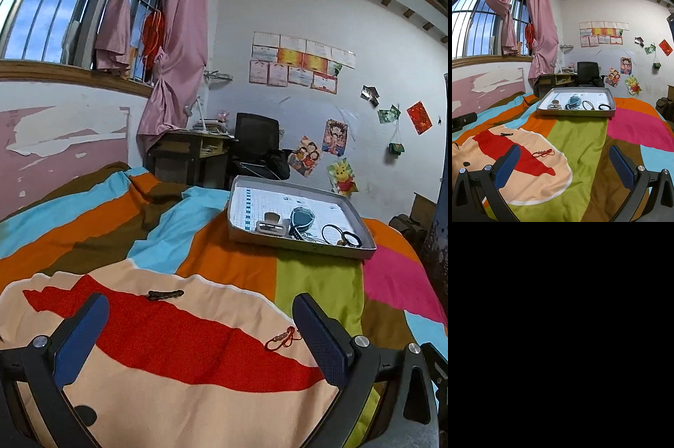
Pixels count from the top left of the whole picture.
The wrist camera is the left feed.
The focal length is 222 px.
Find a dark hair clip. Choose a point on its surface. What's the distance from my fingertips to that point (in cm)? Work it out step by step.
Where the fingertips would meet: pixel (201, 289), depth ≈ 13.1 cm
Dark hair clip: pixel (165, 294), depth ≈ 32.7 cm
Ahead = object depth − fingertip depth = 32.7 − 13.1 = 19.6 cm
Right of the fingertips ≈ -5.4 cm
Down from the fingertips ≈ 6.1 cm
Straight-line distance = √(ahead² + right² + down²) = √(19.6² + (-5.4)² + 6.1²) = 21.2 cm
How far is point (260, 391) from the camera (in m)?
0.204
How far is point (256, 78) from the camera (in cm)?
184.8
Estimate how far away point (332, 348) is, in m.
0.064
